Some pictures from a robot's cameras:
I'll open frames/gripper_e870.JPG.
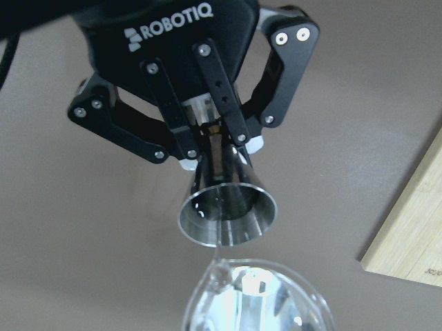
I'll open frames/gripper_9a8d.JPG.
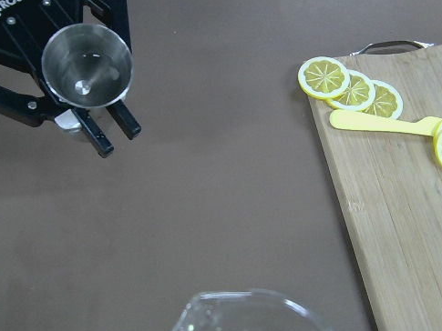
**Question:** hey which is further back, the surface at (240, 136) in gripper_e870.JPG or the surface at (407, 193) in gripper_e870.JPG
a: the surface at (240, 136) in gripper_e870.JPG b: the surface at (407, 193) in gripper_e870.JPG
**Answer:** b

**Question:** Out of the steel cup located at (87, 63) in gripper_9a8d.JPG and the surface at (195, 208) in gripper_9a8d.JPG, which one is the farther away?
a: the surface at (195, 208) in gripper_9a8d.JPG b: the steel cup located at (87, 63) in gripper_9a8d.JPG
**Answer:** a

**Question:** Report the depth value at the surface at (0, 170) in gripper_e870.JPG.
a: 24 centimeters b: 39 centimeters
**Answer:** b

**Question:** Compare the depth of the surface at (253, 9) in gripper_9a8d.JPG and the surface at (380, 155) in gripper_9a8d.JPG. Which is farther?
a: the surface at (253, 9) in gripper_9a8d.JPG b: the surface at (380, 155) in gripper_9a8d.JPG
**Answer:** a

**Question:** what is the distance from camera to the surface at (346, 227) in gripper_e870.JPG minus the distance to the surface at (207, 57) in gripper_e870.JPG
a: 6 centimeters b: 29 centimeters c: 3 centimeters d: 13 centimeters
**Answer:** b

